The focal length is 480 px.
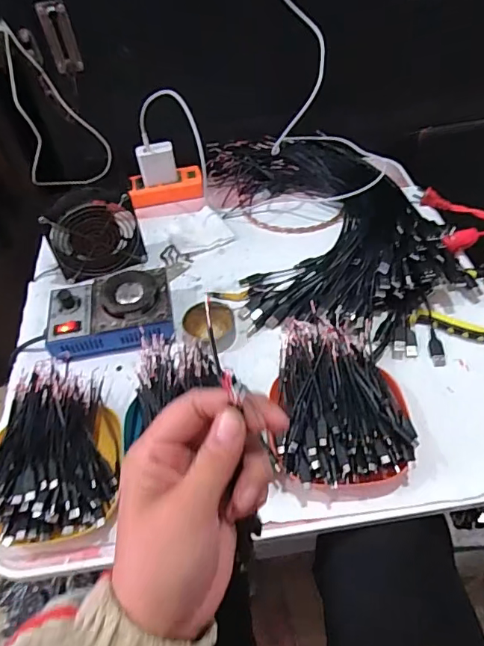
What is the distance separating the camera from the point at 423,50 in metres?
0.713

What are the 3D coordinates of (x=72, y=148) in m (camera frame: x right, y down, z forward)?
(-0.257, -0.264, 0.734)

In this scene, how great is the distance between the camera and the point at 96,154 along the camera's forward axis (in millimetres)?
731

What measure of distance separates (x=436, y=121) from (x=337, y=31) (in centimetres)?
21.9

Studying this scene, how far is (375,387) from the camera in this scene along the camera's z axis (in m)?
0.485

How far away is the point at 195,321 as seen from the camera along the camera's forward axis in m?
0.599

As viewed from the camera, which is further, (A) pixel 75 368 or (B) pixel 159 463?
(A) pixel 75 368

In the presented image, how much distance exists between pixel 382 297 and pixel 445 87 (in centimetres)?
39.9

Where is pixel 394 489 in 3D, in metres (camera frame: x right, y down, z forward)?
(0.146, 0.159, 0.464)

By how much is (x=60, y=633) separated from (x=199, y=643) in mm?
69

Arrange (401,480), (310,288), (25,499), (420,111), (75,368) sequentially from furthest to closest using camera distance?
(420,111) > (310,288) > (75,368) > (401,480) > (25,499)

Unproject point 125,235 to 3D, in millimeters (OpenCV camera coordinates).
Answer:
(-161, -121, 668)

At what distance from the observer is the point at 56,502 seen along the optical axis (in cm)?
42.1

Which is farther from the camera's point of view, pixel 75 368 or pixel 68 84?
pixel 68 84

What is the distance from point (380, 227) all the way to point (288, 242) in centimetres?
13.4

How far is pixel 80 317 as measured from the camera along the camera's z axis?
588 millimetres

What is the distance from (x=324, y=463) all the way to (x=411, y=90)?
606mm

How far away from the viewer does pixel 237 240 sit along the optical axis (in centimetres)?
71.3

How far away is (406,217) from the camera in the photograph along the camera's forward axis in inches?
25.95

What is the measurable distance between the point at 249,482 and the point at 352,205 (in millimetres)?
541

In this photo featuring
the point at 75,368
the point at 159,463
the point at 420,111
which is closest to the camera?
the point at 159,463

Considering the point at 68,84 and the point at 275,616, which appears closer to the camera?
the point at 68,84

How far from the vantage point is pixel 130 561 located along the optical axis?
0.767 ft
